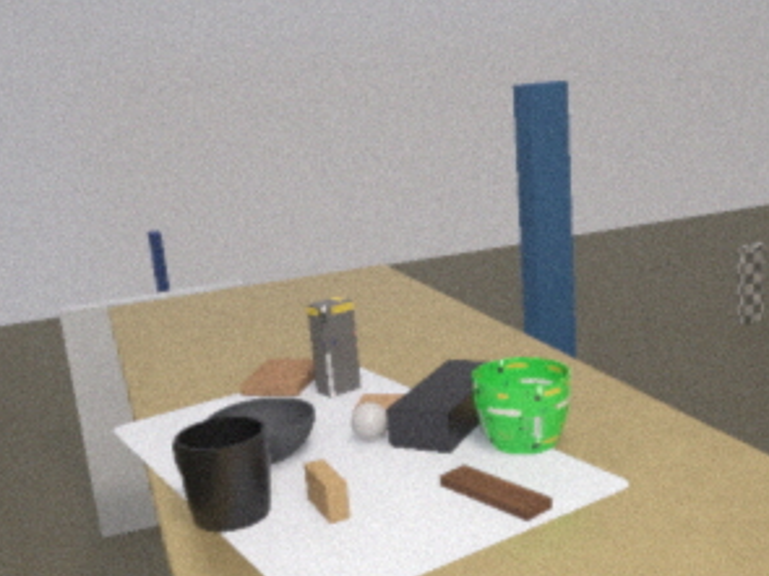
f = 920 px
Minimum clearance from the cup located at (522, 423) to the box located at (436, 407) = 1.4 cm
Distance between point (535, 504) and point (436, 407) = 17.5 cm
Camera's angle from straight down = 77°
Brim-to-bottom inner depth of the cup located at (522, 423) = 6.8 cm
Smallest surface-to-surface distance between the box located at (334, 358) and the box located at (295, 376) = 1.9 cm
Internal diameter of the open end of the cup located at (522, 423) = 9.0 cm
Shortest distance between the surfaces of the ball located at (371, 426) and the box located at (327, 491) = 10.6 cm
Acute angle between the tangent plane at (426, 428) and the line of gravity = 0°
